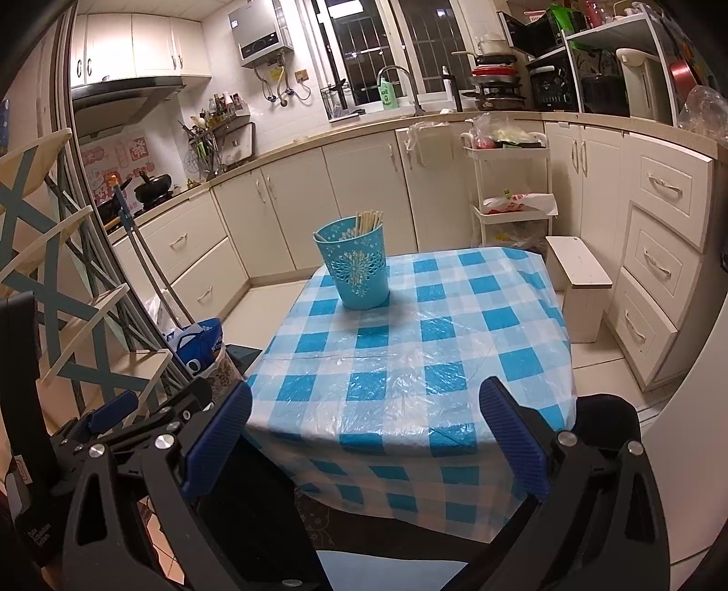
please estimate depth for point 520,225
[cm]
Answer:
115.6
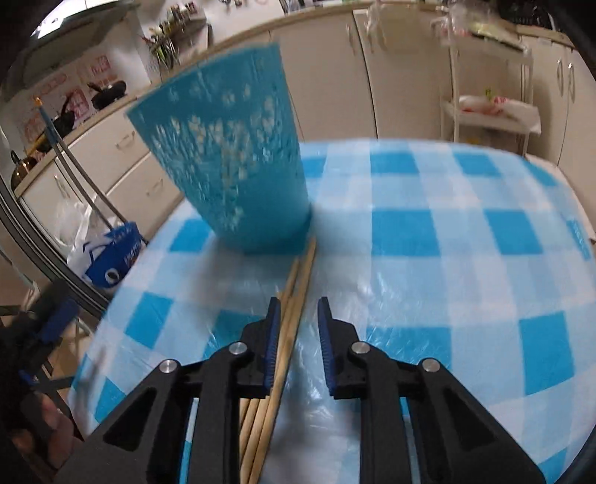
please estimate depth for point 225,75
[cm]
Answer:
9.8
